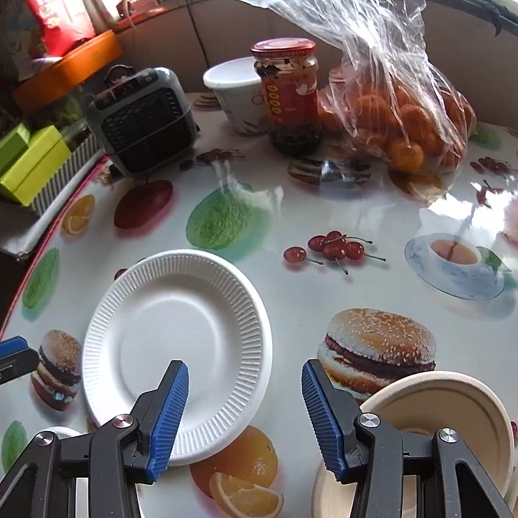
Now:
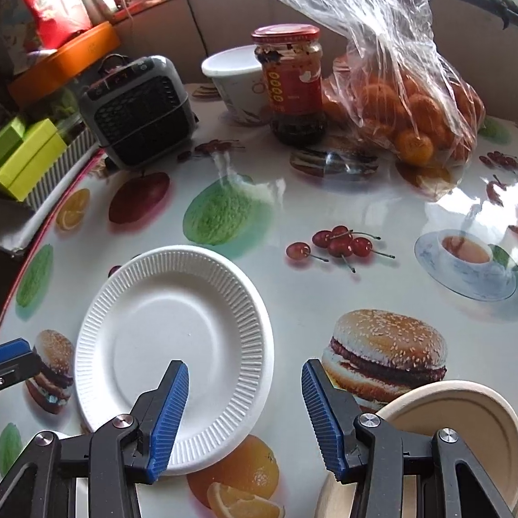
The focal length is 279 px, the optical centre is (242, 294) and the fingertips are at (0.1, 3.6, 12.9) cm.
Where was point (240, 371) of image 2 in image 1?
[241, 365]
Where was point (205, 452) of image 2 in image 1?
[208, 442]
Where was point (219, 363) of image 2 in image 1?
[221, 359]
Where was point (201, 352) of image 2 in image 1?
[204, 349]
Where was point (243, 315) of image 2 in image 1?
[243, 314]
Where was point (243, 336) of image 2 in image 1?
[243, 333]
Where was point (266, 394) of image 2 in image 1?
[264, 387]
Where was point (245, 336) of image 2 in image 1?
[245, 333]
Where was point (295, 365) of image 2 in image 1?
[294, 364]
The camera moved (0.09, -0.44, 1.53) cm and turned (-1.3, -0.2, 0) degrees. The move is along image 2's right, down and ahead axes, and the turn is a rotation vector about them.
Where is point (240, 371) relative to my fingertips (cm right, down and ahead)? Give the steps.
Same point in image 1: (241, 365)
Lens distortion: small
Corrected for the turn = (241, 365) rotated by (1.3, 0.2, 0) degrees = (242, 358)
Disparity in y = 358 − 371 = -13 px
Pixels from centre = 358 − 294 = 64 px
Depth = (focal length × move down − pixels from centre × move ahead) ÷ disparity = (279 × (-0.44) − 64 × 1.53) ÷ (-13) = (-122.76 − 97.92) ÷ (-13) = -220.68 ÷ (-13) = 17.0 cm
Right of the camera = (x − centre x) × depth ÷ focal length = (240 − 242) × 17.0 ÷ 279 = -0.1 cm
Down from the camera = (y − centre y) × depth ÷ focal length = (371 − 294) × 17.0 ÷ 279 = 4.7 cm
Offset = (right, down, depth) − fingertips = (-0.1, 4.7, 17.0) − (0.1, 3.6, 12.9) = (-0.2, 1.1, 4.1) cm
Between the fingers? no
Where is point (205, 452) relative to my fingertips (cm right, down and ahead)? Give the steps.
Same point in image 1: (208, 442)
Lens distortion: too large to triangulate
Depth by eye ≈ 15.8 cm
Right of the camera ≈ -2.4 cm
Down from the camera ≈ 10.1 cm
Offset = (right, down, depth) − fingertips = (-2.4, 10.1, 15.8) − (0.1, 3.6, 12.9) = (-2.5, 6.5, 2.9) cm
Between the fingers? no
